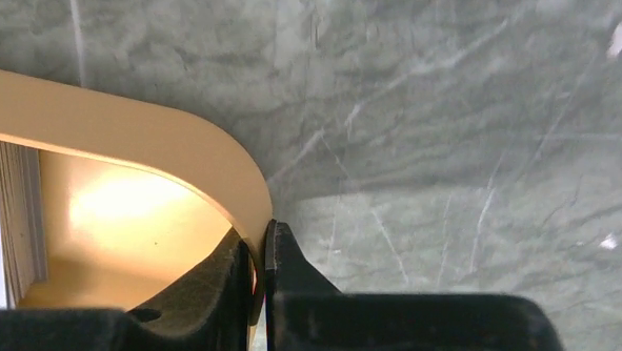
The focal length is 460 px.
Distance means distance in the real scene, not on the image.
Say how far the spot at [209, 172] is from the spot at [255, 185]. Reply in plain English.
Somewhere around 24 mm.
Nearer to camera: the spot at [507, 326], or the spot at [297, 48]? Reply in plain English.
The spot at [507, 326] sits closer.
Given the spot at [470, 269] and the spot at [255, 185], return the one closer to the camera. Reply in plain English.
I'd say the spot at [255, 185].
What distance is the spot at [378, 192] from the camera at? Reply in plain English.
It's 157 mm away.
How long would a straight line from the spot at [470, 269] to the spot at [507, 326] be? Reply in plain English.
The distance is about 143 mm.
Depth check: is the spot at [35, 212] in front of the spot at [209, 172] from the camera's point of view? (yes/no)
No.
